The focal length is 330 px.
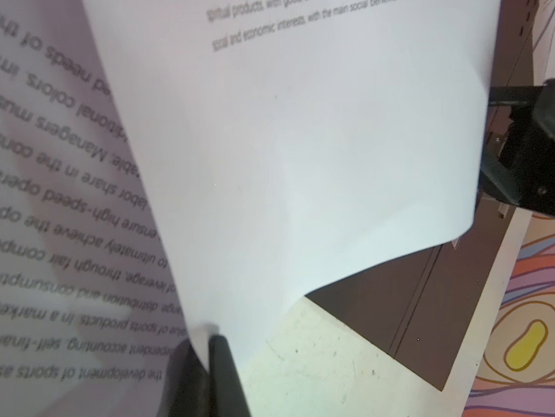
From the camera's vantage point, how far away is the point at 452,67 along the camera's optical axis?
17.2cm

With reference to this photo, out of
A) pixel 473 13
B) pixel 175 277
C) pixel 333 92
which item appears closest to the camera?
pixel 175 277

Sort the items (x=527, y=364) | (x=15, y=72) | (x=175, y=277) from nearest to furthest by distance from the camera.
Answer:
1. (x=15, y=72)
2. (x=175, y=277)
3. (x=527, y=364)

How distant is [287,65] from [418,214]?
0.129m

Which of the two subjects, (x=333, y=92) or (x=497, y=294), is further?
(x=497, y=294)

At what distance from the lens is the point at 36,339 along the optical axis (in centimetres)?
6.9

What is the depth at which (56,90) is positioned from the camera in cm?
5.7

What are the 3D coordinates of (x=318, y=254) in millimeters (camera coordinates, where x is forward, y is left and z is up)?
(148, -15, -17)

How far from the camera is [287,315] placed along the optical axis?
0.489 ft

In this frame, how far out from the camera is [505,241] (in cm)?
56.7

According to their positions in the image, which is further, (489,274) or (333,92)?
(489,274)

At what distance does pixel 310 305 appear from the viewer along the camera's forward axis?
161 millimetres

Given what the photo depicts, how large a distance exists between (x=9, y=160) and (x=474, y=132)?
8.61 inches

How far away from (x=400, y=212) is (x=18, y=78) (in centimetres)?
17.3

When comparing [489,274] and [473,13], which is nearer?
[473,13]

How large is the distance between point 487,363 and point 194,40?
845 millimetres

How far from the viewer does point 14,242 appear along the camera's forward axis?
0.059m

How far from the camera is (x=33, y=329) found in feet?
0.223

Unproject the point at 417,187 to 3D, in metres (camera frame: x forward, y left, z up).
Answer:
(0.186, -0.068, 0.011)

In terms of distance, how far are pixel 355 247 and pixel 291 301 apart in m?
0.042

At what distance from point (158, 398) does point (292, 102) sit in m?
0.098

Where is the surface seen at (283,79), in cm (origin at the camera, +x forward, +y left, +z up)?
(10.0, -0.1, 3.7)

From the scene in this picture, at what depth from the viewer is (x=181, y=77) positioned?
0.248 ft
